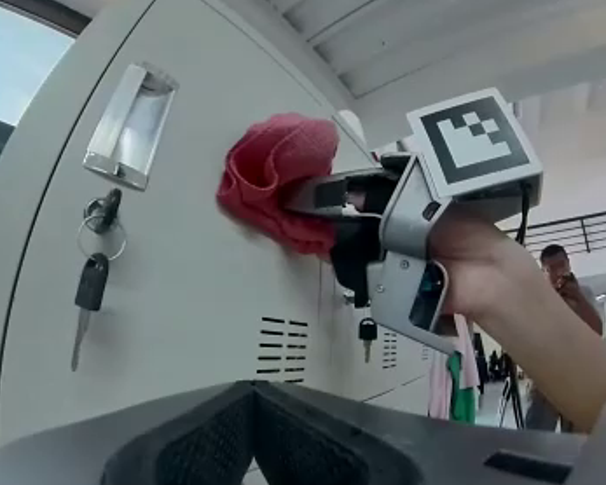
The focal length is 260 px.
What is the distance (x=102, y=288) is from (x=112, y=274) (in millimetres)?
42

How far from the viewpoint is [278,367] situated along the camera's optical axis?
22.2 cm

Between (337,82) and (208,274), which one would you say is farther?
(337,82)

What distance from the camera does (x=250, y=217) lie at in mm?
217

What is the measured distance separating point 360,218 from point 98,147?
183mm

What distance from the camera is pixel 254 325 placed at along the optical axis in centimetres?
20.8

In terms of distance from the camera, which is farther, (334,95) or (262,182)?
(334,95)

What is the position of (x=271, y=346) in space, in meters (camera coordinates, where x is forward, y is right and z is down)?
(0.219, -0.025, 0.091)

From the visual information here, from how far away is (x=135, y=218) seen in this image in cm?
14.3

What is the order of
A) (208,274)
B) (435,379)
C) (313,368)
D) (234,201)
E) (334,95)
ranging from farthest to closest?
(334,95)
(435,379)
(313,368)
(234,201)
(208,274)

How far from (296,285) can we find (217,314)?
99 mm

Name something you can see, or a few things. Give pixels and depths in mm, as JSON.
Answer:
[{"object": "cloth", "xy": [269, 178], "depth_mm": 198}]

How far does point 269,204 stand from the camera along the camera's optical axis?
0.218m

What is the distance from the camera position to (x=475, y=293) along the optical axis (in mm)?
163

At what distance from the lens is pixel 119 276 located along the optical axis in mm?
128

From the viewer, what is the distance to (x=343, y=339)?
0.319 meters

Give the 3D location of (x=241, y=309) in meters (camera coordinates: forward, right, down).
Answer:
(0.200, -0.047, 0.054)

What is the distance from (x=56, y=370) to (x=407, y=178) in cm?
22.6
